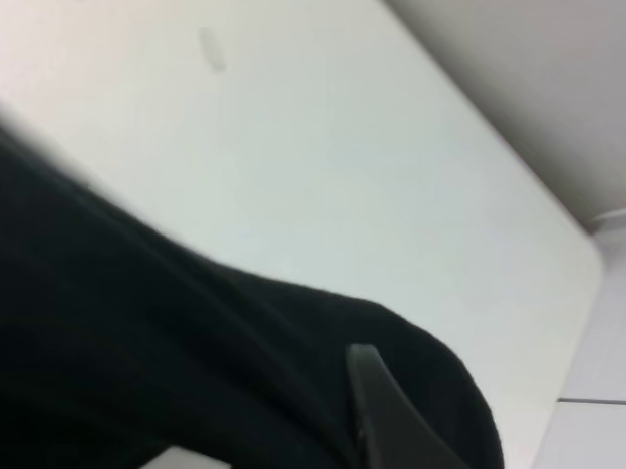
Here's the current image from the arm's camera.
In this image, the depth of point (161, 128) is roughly 42.2 cm.
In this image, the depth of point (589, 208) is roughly 65.3 cm.
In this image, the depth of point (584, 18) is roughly 48.3 cm.
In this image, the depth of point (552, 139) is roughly 59.1 cm.
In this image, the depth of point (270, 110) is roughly 47.0 cm.
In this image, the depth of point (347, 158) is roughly 50.1 cm.
